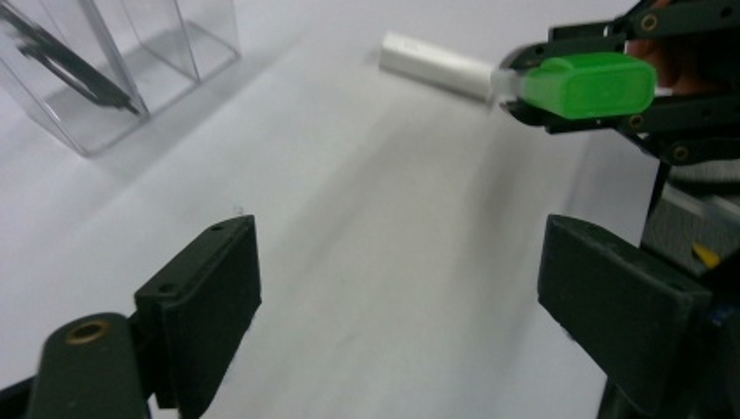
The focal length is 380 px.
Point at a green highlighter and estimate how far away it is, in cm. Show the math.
Position in the image: (597, 84)
Opposite edges: (584, 54), (589, 118)
Apparent size = √((589 - 584)² + (118 - 54)²) = 64 px
Actual size ≈ 2.4 cm
Depth = focal length · actual size / apparent size = 380 · 2.4 / 64 = 14.2 cm
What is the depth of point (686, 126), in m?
0.152
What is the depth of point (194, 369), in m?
0.067
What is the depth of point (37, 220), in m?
0.197
